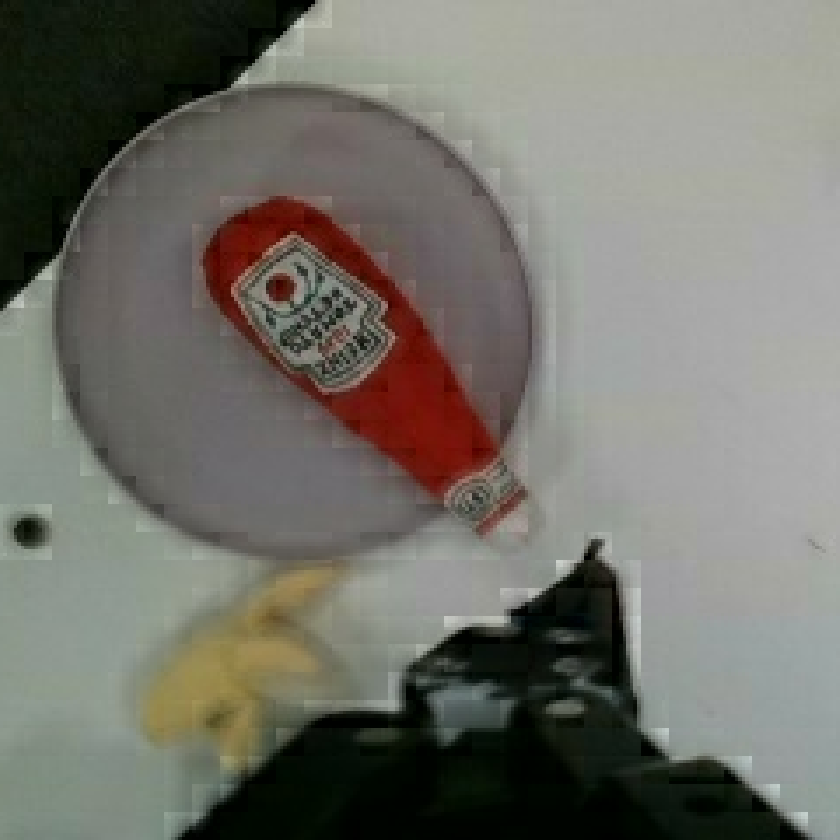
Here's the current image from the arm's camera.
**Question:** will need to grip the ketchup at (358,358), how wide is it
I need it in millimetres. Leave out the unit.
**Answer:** 56

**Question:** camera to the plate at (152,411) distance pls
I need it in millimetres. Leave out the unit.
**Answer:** 541

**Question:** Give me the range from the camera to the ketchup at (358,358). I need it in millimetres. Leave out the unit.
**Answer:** 495

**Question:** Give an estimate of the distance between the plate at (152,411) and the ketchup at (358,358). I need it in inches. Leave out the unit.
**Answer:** 4.8

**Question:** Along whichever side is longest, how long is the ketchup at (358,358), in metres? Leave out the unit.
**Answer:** 0.198

